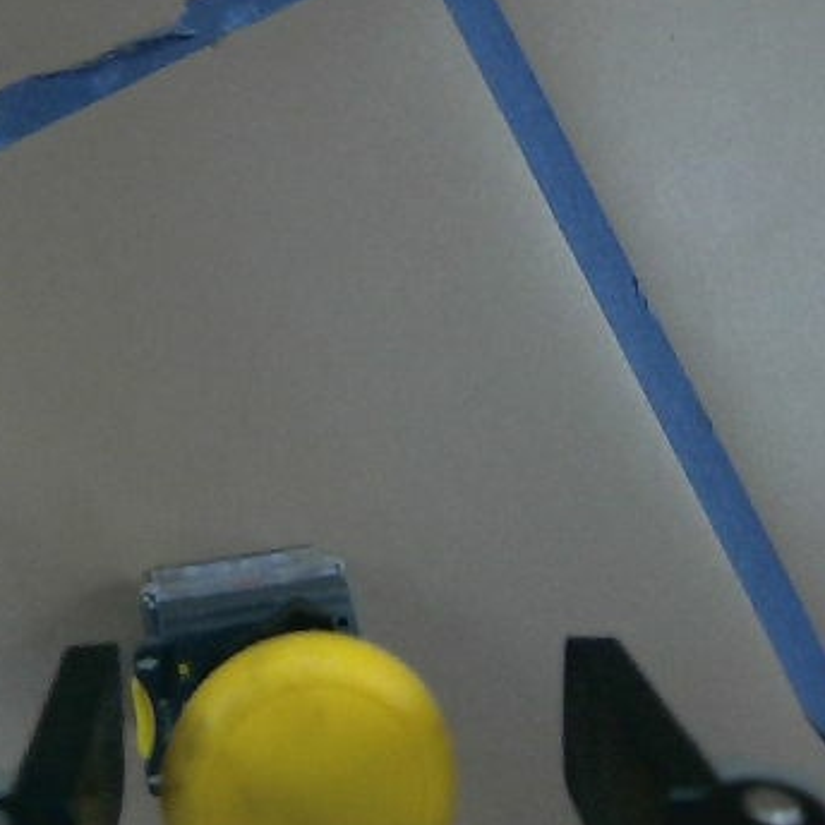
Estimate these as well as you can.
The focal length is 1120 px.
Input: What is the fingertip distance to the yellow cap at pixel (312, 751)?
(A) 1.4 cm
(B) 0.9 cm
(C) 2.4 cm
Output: (C)
